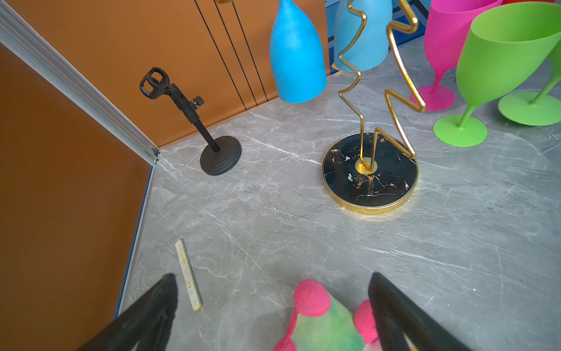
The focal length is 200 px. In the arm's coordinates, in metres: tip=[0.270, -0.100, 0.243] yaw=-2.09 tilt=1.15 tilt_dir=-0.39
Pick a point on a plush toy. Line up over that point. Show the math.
Plush toy: pixel (324, 328)
Going straight down, the gripper lands at: (312, 315)
Gap right in the image ≈ 0.010 m
Gap up in the image ≈ -0.010 m
Image right, in the arm's axes = (cos(yaw), sin(yaw)) = (cos(-2.09), sin(-2.09)) = (-0.496, -0.868)
Image up, in the arm's axes = (-sin(yaw), cos(yaw)) = (0.868, -0.496)
Move = gap right × image right + gap up × image up = 0.010 × (-0.496, -0.868) + (-0.010) × (0.868, -0.496) = (-0.014, -0.004) m
New position = tip + move = (0.270, -0.100) + (-0.014, -0.004) = (0.256, -0.104) m
Length of the move = √((-0.014)² + (-0.004)²) = 0.015 m
Lined up before the move (within 0.02 m)? 0.015 < 0.02, so yes
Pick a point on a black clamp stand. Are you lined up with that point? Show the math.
Black clamp stand: pixel (221, 155)
Going straight down, the gripper lands at: (312, 315)
Gap right in the image ≈ -0.188 m
Gap up in the image ≈ 0.312 m
Image right, in the arm's axes = (cos(yaw), sin(yaw)) = (cos(-2.09), sin(-2.09)) = (-0.496, -0.868)
Image up, in the arm's axes = (-sin(yaw), cos(yaw)) = (0.868, -0.496)
Move = gap right × image right + gap up × image up = -0.188 × (-0.496, -0.868) + 0.312 × (0.868, -0.496) = (0.364, 0.008) m
New position = tip + move = (0.270, -0.100) + (0.364, 0.008) = (0.634, -0.092) m
Length of the move = √(0.364² + 0.008²) = 0.364 m
Lined up (within 0.02 m)? 0.364 ≥ 0.02, so no
